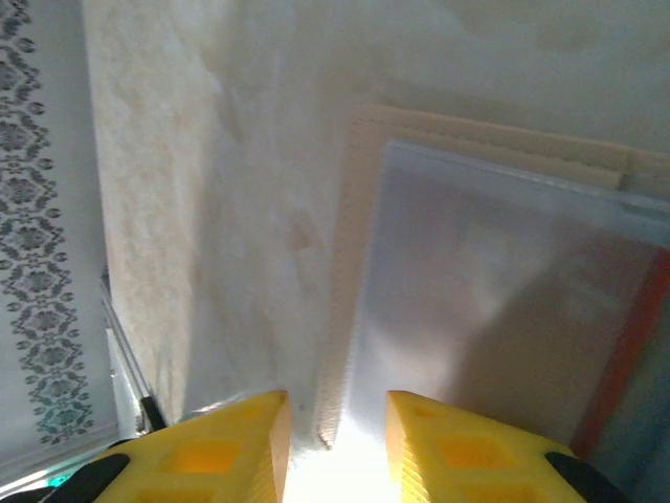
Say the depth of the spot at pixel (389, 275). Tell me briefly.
The depth is 10.7 cm.
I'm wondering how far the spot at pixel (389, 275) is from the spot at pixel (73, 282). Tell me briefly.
About 54.8 cm.
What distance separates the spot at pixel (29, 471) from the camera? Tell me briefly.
The camera is 57.8 cm from the spot at pixel (29, 471).
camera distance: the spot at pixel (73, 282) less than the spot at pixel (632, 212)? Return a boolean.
False
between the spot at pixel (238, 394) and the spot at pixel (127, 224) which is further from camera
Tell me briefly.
I'd go with the spot at pixel (127, 224).
